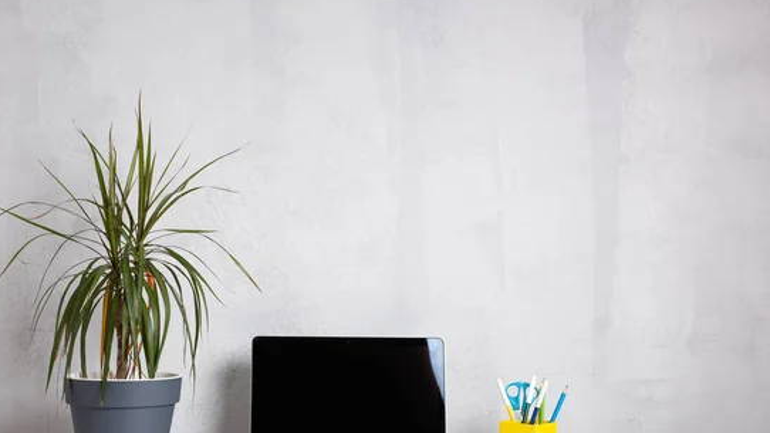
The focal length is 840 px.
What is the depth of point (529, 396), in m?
1.655
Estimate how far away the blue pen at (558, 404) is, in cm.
166.1
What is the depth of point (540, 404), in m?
1.635
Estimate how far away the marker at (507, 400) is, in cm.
167.4
